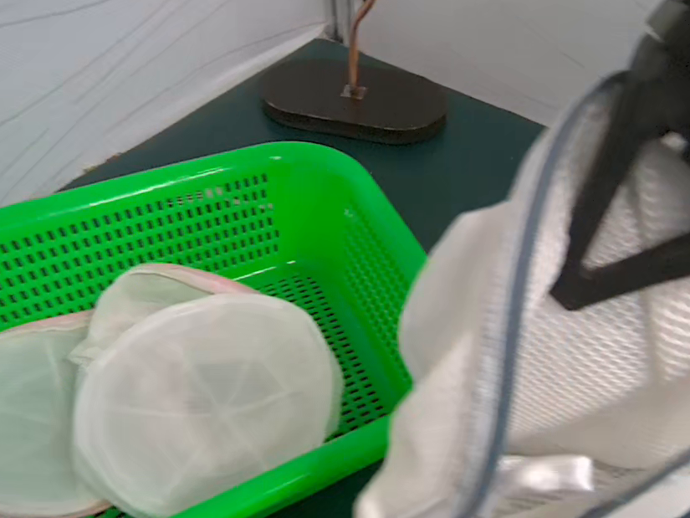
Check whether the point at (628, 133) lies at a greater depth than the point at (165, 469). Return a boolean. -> false
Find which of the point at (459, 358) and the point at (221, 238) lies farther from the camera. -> point at (221, 238)
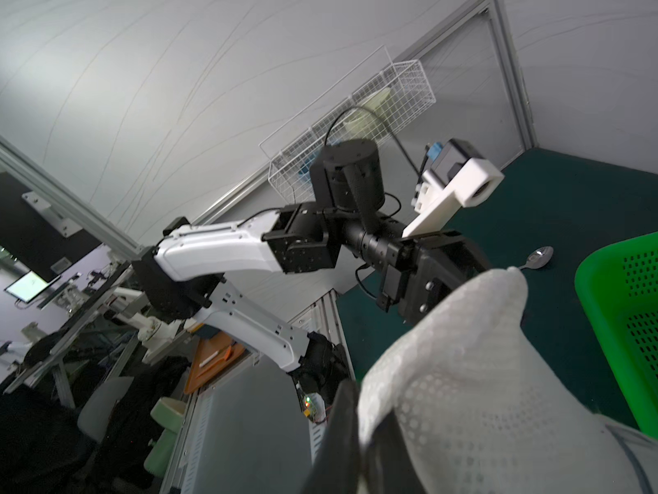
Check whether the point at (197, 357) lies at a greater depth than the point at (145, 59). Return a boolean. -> true
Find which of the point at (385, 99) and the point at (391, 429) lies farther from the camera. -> point at (385, 99)
